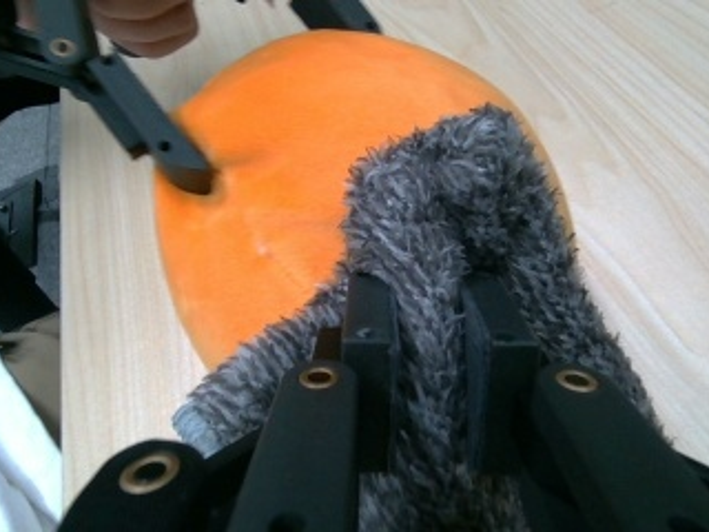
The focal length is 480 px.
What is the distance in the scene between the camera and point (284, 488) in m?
0.049

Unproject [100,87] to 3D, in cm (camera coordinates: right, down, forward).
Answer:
(-7.0, -4.9, 13.4)

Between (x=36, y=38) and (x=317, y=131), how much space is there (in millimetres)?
85

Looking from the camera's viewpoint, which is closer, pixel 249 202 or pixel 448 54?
pixel 249 202

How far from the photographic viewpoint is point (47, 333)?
326 mm

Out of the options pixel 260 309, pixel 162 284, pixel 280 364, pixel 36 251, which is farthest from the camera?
pixel 36 251

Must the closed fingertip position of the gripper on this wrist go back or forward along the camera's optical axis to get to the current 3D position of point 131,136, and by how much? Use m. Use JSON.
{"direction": "forward", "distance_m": 0.019}

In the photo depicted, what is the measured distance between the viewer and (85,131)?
302mm

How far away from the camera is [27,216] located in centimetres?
127.6

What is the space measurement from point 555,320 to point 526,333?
0.059ft

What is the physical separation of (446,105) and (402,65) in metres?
0.020

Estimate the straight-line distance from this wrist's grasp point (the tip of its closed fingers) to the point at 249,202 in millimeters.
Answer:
45

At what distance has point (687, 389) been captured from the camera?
0.516 ft

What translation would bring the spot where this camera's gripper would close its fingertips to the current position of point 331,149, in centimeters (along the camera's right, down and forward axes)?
(-1.9, -3.5, 0.5)

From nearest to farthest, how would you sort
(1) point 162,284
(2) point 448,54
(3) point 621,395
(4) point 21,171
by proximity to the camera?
(3) point 621,395 → (1) point 162,284 → (2) point 448,54 → (4) point 21,171

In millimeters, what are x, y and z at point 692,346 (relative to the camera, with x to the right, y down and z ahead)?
(119, 28, 164)

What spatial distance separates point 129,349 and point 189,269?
0.319ft

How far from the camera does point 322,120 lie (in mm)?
120

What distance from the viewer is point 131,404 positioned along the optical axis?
0.641ft

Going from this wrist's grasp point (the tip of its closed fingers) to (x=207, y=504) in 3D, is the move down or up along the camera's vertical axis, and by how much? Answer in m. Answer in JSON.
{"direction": "down", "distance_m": 0.023}

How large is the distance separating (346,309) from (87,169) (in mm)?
261

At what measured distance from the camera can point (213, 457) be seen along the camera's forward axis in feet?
0.213

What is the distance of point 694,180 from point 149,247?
251 millimetres

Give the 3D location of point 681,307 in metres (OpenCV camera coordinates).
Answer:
(0.121, 0.015, 0.172)

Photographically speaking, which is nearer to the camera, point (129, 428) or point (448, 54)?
point (129, 428)

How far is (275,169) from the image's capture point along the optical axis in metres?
0.120

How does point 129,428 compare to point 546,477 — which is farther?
point 129,428
